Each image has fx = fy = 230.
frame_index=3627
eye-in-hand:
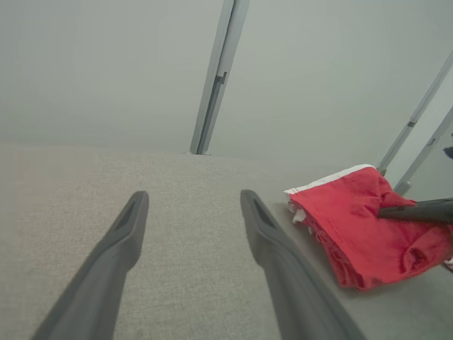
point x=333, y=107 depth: 929 mm
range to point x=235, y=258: 235 mm
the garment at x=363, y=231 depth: 276 mm
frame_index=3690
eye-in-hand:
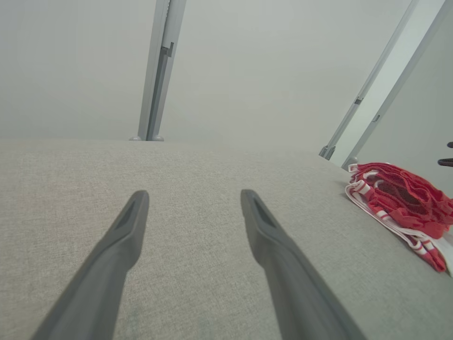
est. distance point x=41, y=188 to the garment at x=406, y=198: 473 mm
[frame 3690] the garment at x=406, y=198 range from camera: 368 mm
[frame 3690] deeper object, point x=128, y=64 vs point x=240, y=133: point x=240, y=133
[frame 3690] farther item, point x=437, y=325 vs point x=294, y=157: point x=294, y=157
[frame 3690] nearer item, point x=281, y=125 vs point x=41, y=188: point x=41, y=188
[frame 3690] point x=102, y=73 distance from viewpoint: 514 mm
